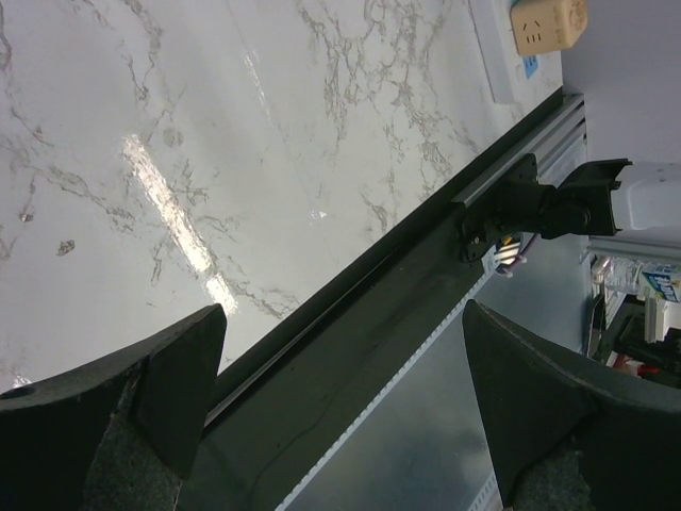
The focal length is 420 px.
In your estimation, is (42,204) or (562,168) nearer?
(42,204)

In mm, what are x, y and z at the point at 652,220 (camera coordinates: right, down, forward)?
(305, -36, 412)

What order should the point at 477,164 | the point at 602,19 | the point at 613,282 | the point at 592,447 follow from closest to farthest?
the point at 592,447 → the point at 477,164 → the point at 602,19 → the point at 613,282

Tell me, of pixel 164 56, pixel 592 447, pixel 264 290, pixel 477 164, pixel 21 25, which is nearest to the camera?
pixel 592 447

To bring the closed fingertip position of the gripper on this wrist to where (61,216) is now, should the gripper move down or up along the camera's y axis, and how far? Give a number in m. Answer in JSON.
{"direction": "up", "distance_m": 0.042}

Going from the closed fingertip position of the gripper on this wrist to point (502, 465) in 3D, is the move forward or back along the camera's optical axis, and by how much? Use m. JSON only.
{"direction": "back", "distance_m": 0.038}

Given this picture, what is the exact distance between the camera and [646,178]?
1.330 ft

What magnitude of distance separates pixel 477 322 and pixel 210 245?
0.222 meters

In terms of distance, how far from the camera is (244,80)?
29.8cm

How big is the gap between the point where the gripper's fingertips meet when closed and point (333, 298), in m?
0.250

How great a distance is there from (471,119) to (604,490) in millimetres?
485

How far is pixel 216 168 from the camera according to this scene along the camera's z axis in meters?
0.295

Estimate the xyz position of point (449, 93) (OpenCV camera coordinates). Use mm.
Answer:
(114, -181, 459)

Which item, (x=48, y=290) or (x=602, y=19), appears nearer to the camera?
(x=48, y=290)

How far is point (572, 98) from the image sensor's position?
700mm

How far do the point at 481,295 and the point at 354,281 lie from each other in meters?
0.240

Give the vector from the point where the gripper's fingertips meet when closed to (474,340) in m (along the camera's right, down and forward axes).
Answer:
(0.043, 0.008, -0.014)

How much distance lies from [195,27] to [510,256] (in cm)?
49.0

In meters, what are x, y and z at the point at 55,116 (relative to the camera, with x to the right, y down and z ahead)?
(-0.161, -0.078, 0.228)

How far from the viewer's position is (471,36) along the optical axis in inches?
18.47

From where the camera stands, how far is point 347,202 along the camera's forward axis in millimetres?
385

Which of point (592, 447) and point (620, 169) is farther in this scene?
point (620, 169)

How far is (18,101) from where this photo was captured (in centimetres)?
21.7

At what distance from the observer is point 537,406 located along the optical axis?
0.299 ft

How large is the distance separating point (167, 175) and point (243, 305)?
0.113m

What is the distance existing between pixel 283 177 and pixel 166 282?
0.120 meters

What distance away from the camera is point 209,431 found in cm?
32.6
